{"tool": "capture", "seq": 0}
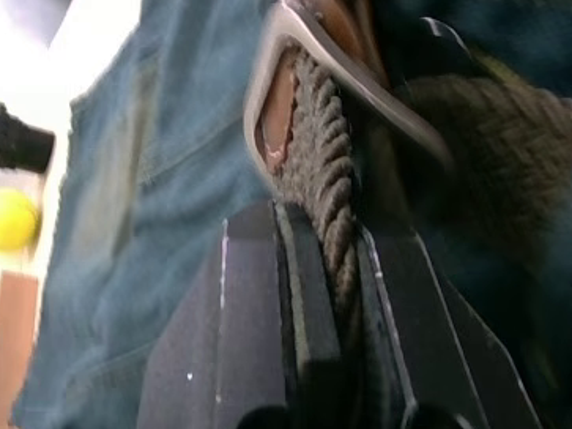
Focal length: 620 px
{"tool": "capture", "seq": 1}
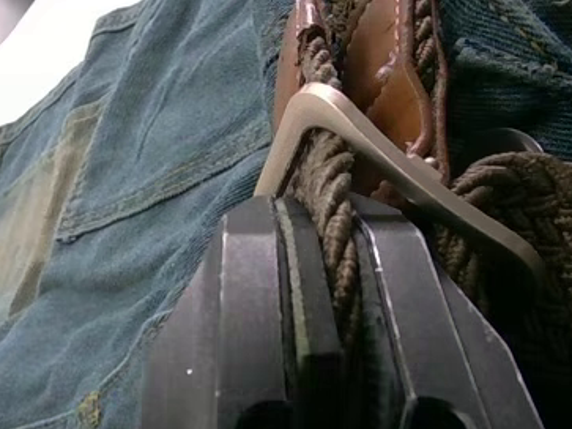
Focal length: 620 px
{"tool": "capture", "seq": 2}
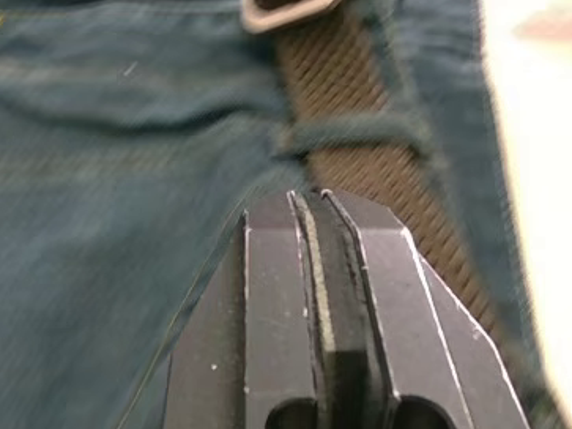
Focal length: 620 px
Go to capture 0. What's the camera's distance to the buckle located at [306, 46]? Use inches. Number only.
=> 4.3
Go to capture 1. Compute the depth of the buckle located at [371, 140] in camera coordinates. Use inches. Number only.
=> 3.4
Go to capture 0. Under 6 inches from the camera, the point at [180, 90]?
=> nope
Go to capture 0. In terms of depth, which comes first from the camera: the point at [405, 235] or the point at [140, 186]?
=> point at [405, 235]
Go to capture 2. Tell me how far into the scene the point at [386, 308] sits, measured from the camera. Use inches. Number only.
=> 2.5
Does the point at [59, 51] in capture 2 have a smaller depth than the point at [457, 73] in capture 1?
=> nope
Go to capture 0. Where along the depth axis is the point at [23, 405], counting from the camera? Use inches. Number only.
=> 18.9
